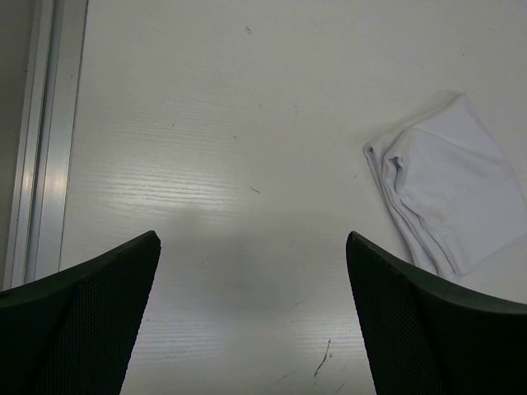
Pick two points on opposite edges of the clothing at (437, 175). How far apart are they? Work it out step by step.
Physical size ≈ 19.2 cm
Edges: (408, 121), (483, 260)
Size in the image = √((483 − 408)² + (260 − 121)²) = 158 px
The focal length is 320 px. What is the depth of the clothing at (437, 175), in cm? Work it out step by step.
Distance from the camera = focal length × physical size / size in the image = 320 × 19.2 / 158 = 38.9 cm
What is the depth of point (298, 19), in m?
0.35
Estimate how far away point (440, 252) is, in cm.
37.5
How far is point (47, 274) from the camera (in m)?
0.29
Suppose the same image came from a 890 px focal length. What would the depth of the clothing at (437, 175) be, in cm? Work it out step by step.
Distance from the camera = focal length × physical size / size in the image = 890 × 19.2 / 158 = 108.2 cm
